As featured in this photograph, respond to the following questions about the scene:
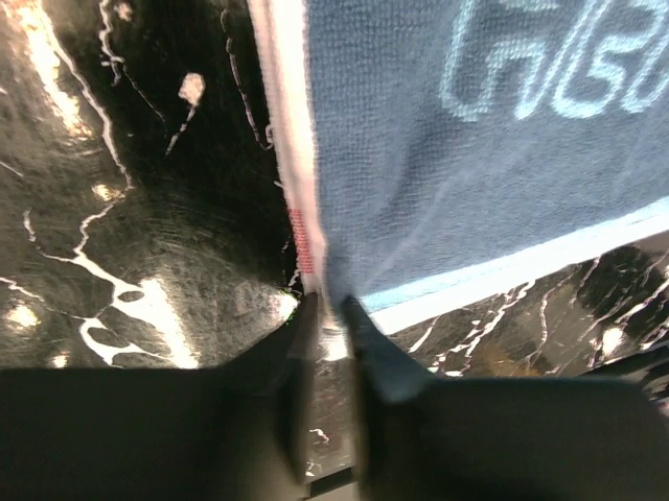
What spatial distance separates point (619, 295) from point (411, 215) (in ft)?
0.646

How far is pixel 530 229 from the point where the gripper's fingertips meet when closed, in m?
0.086

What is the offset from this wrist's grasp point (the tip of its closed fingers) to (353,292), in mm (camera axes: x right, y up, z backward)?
(8, 5, -1)

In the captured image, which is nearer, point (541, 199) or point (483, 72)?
point (483, 72)

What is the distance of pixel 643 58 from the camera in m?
0.124

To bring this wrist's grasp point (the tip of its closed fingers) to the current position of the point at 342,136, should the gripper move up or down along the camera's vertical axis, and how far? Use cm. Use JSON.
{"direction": "up", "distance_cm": 5.0}

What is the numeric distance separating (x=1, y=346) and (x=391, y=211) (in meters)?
0.122

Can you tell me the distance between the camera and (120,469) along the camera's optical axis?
3.2 cm

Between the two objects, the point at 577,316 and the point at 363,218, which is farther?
the point at 577,316

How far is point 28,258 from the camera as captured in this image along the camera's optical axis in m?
0.103

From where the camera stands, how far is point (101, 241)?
4.23 inches

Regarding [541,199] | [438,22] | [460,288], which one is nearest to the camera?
[438,22]

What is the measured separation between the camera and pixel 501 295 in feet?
0.654

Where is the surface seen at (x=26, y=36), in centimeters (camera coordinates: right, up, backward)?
(-5.8, 4.1, -7.5)

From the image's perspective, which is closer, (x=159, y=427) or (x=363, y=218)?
(x=159, y=427)

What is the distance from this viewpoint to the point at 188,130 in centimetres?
9.7

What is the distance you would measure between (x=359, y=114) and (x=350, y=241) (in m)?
0.042

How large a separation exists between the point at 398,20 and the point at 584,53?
0.061m

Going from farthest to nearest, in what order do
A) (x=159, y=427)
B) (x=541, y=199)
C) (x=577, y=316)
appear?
(x=577, y=316) > (x=541, y=199) > (x=159, y=427)

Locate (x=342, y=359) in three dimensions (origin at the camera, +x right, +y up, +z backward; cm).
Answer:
(0.3, -4.8, -18.6)

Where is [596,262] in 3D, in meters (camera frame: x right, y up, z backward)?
(0.136, -0.004, -0.211)

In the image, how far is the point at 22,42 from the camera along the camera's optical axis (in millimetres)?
76

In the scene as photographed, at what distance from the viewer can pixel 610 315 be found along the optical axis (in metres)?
0.268

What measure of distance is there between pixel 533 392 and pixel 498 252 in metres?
0.142

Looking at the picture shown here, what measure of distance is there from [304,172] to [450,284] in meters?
0.090

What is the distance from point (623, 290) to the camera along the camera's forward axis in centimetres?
24.8

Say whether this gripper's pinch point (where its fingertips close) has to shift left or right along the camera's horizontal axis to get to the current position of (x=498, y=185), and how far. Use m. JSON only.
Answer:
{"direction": "right", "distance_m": 0.057}
